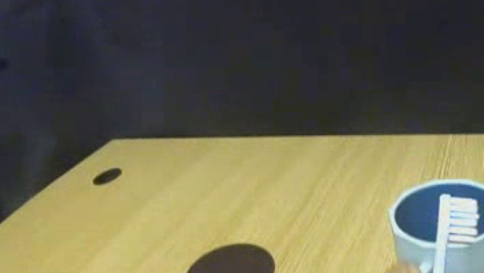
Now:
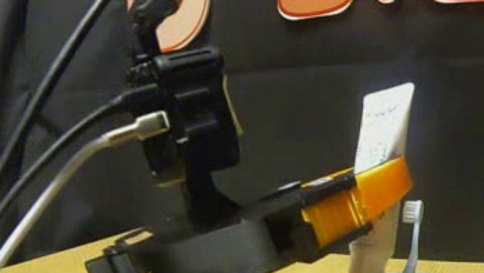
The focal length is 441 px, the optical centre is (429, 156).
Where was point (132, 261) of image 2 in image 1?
moved
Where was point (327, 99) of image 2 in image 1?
out of view
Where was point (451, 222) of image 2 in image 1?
[464, 99]
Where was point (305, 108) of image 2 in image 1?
out of view
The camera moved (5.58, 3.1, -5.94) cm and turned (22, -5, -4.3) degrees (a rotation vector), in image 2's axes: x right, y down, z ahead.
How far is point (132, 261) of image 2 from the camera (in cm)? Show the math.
In image 1: it moved, so can't triangulate
Estimated depth ≈ 14.5 cm
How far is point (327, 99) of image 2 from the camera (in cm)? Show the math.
In image 1: out of view, so can't triangulate
Estimated depth ≈ 56.6 cm
